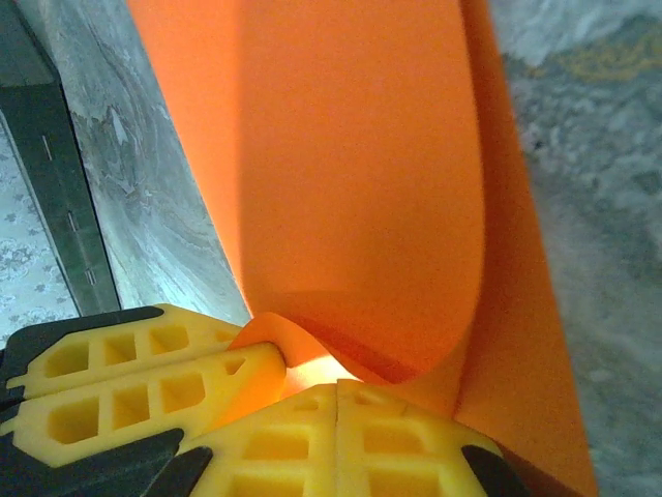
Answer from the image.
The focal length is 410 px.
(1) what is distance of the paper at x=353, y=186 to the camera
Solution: Seen from the camera, the paper at x=353, y=186 lies at a depth of 71 millimeters.
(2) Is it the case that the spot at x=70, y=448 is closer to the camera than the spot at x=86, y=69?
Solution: Yes.
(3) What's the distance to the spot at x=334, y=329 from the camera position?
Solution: Measured from the camera, the spot at x=334, y=329 is 90 millimeters away.
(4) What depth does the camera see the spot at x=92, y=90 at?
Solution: In this image, the depth of the spot at x=92, y=90 is roughly 220 millimeters.
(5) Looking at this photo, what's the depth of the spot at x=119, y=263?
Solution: Looking through the camera, the spot at x=119, y=263 is about 366 millimeters away.
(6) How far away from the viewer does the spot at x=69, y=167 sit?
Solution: In camera coordinates, the spot at x=69, y=167 has a depth of 336 millimeters.
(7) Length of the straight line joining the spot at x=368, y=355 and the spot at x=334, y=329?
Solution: The spot at x=368, y=355 and the spot at x=334, y=329 sit about 11 millimeters from each other.
